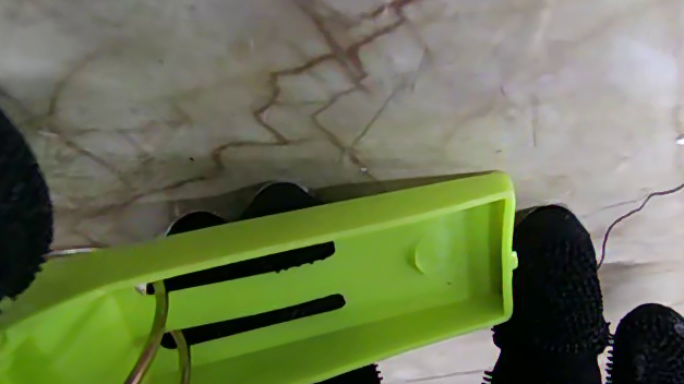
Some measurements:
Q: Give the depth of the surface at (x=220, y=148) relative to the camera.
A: approximately 9.1 centimetres
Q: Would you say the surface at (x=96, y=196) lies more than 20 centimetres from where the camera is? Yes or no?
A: no
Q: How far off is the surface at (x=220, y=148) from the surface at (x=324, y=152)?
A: approximately 1.5 centimetres
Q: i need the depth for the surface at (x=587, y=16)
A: approximately 6.7 centimetres
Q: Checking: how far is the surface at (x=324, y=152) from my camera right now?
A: approximately 9.1 centimetres
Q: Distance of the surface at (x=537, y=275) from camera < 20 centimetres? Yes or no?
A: yes
